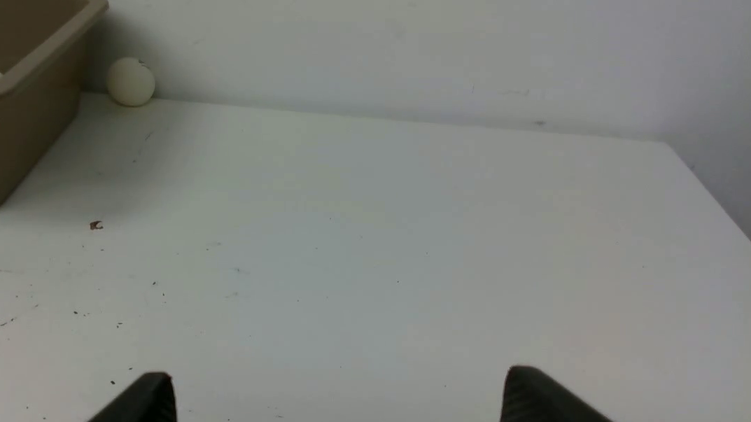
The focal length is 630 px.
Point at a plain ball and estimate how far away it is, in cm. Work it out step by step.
Position in the image: (130, 76)
Edges: (106, 81), (155, 81)
Apparent span = 155 - 106 = 49 px
Physical span: about 4.1 cm
Distance from the camera = focal length * physical span / apparent span = 630 * 4.1 / 49 = 52.7 cm
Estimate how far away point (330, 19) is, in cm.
53.9
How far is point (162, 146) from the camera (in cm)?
50.9
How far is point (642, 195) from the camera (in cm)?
49.8
